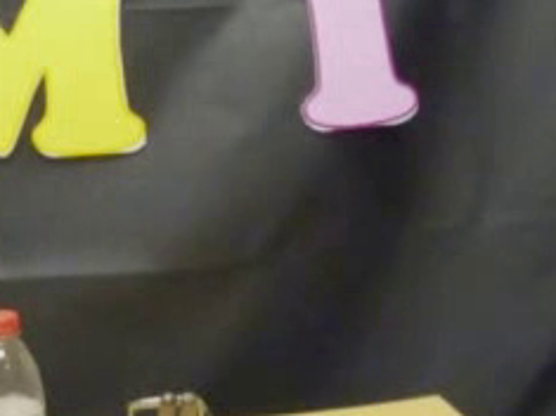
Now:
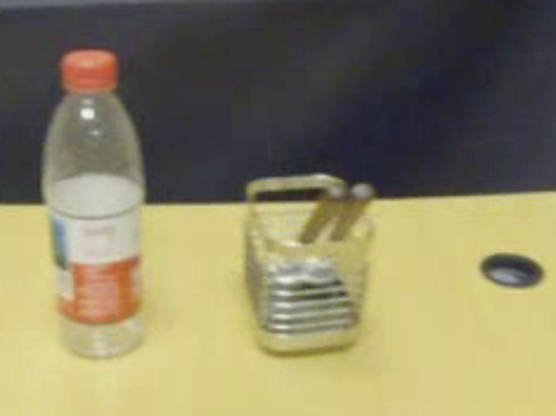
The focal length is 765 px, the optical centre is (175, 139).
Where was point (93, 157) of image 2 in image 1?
[7, 383]
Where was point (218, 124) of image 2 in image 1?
[127, 367]
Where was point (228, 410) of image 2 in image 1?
out of view
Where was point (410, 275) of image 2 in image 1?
out of view
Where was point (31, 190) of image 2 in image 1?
out of view
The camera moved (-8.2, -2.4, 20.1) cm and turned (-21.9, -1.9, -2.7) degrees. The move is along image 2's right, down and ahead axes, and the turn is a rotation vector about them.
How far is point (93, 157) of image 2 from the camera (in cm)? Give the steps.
Same point in image 1: (7, 383)
Lens distortion: too large to triangulate
Depth ≈ 46.3 cm
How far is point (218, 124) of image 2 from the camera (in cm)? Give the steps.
Same point in image 1: (127, 367)
Lens distortion: too large to triangulate
Depth ≈ 87.3 cm
